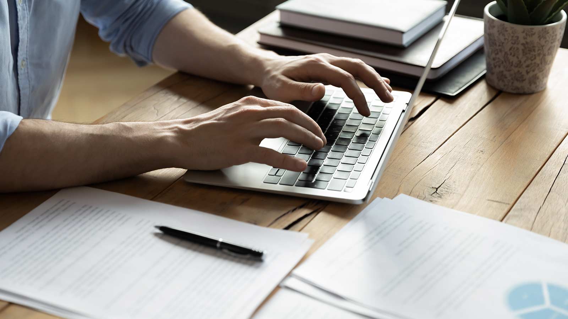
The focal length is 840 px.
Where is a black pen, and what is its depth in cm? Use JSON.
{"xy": [213, 243], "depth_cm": 90.6}
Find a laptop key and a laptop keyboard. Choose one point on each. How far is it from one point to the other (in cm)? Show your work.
Laptop key: pixel (312, 184), depth ~ 99.6 cm
Laptop keyboard: pixel (339, 145), depth ~ 106.8 cm
Difference across the image ~ 6.1 cm
Depth difference = 106.8 - 99.6 = 7.2 cm
Distance = sqrt(difference across the image**2 + depth difference**2) = sqrt(6.1**2 + 7.2**2) = 9.4 cm
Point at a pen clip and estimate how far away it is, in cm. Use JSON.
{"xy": [242, 255], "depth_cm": 89.3}
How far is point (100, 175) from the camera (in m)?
1.020
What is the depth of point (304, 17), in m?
1.366
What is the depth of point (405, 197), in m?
0.984
